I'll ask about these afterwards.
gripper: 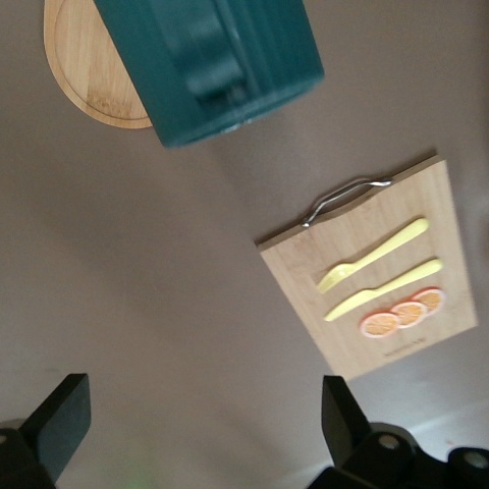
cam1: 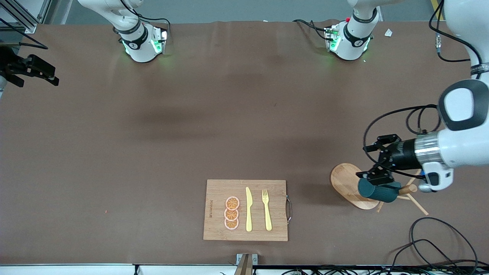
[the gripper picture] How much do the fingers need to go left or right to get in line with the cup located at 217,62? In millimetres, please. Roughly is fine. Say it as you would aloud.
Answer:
Six millimetres right.
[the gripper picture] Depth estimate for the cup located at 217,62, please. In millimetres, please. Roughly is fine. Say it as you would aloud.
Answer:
One hundred thirty-three millimetres.
